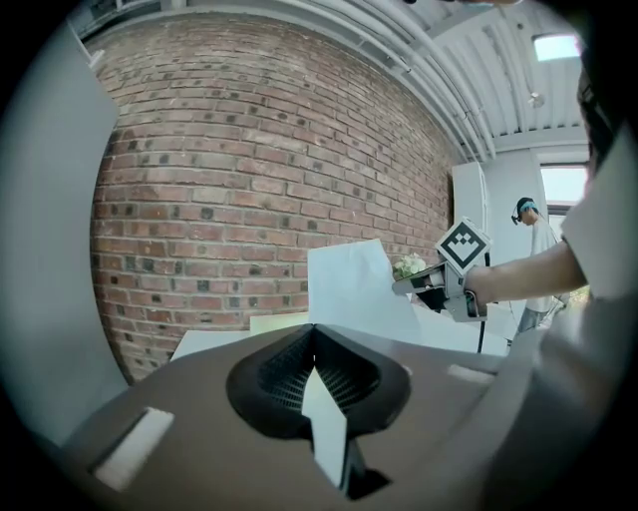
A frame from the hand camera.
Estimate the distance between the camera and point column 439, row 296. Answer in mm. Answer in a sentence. The camera is 227 mm from point column 439, row 296.
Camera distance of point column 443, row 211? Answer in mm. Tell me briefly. Depth: 1068 mm.
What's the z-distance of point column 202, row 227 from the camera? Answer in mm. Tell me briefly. Around 406 mm.
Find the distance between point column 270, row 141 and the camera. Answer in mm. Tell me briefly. 457 mm.
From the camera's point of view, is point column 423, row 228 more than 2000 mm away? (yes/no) No
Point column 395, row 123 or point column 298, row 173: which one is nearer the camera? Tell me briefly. Should be point column 298, row 173.
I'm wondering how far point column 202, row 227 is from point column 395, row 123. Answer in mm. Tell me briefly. approx 1200 mm
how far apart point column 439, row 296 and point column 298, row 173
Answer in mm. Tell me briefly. Just about 560 mm.
